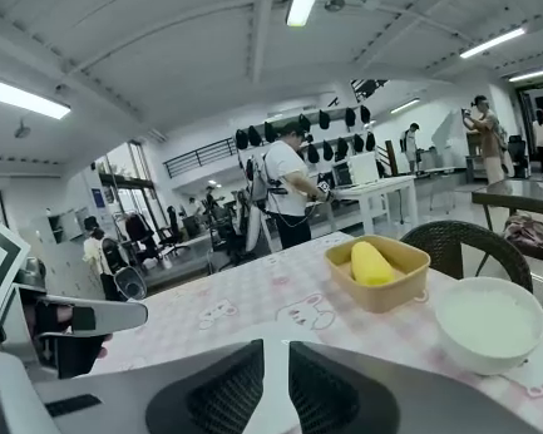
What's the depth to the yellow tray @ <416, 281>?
7.3 inches.
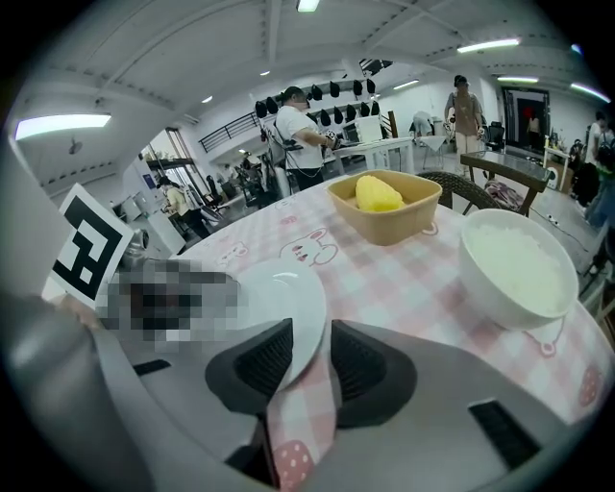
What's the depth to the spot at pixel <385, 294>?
4.5 inches.
